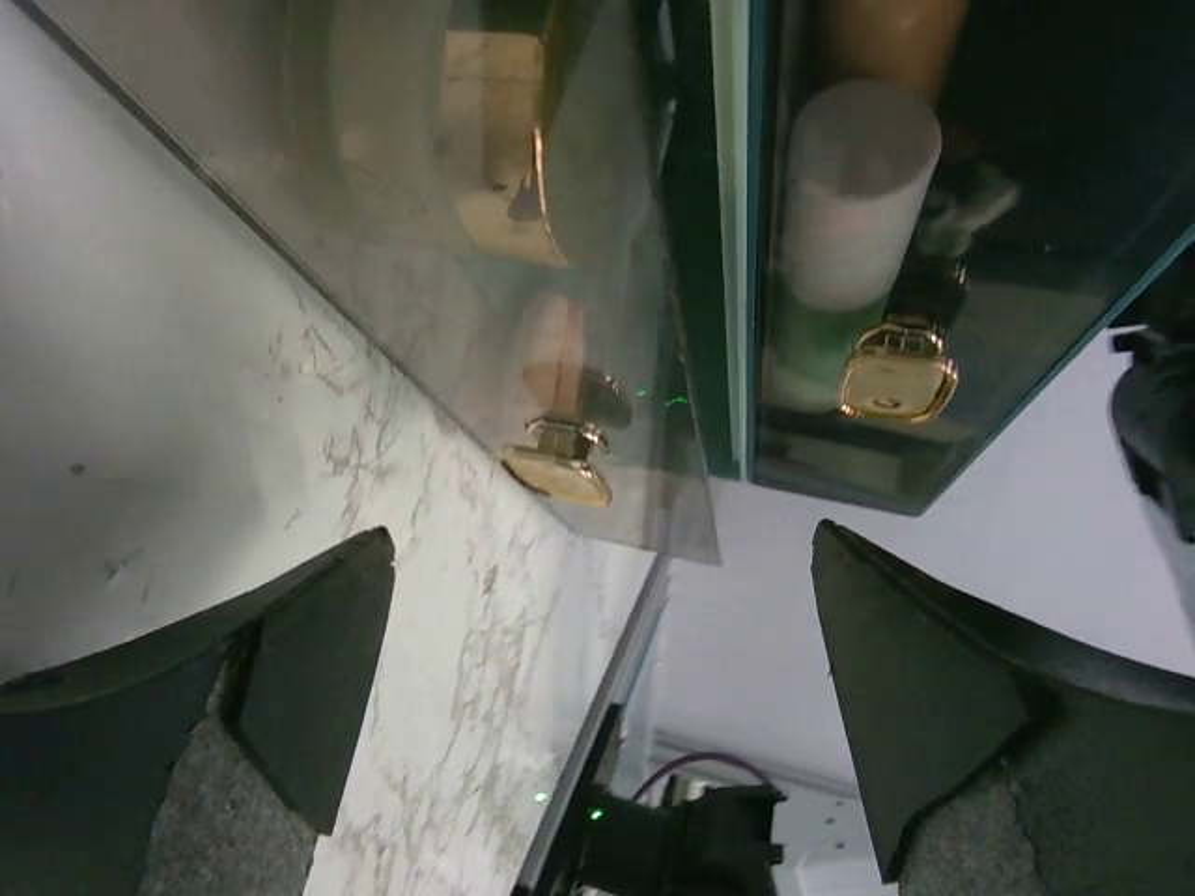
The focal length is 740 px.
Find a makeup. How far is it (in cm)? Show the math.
Pixel: (857, 178)
Edges: (787, 188), (922, 207)
Span in the image = sqrt((922 - 787)**2 + (207 - 188)**2) = 136 px
Actual span ~ 2.6 cm
Distance = focal length * actual span / span in the image = 740 * 2.6 / 136 = 14.1 cm
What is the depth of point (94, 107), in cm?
10.2
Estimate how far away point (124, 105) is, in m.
0.11
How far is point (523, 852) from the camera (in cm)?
41.6
